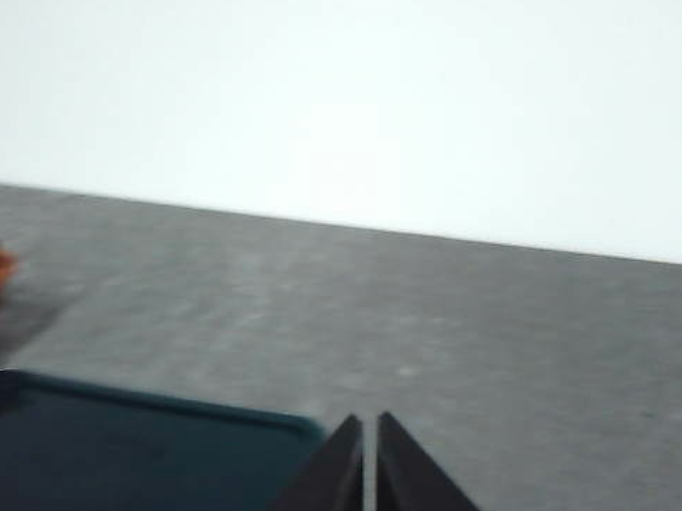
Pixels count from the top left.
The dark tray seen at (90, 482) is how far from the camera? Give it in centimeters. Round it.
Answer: 39 centimeters.
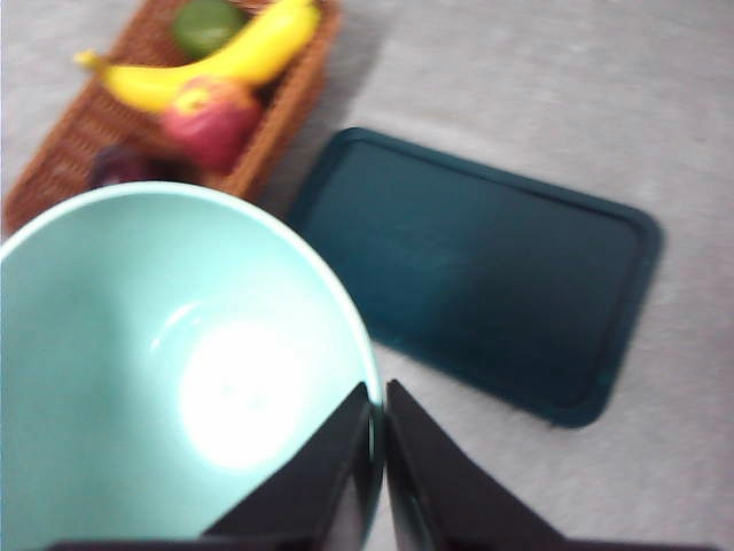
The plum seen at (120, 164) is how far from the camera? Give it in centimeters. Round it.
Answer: 43 centimeters.
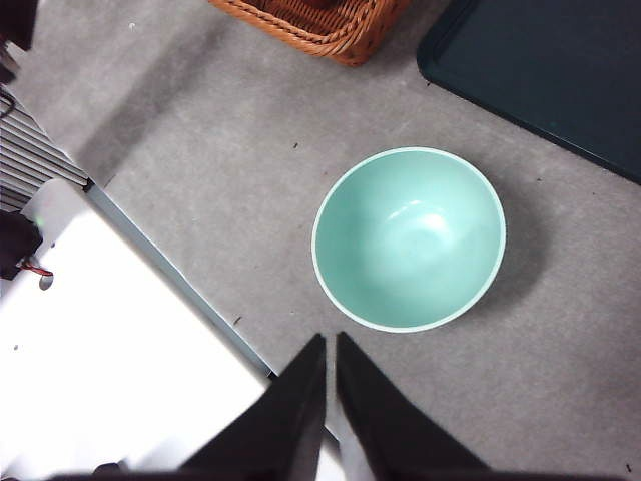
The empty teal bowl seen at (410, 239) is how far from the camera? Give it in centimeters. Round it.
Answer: 33 centimeters.
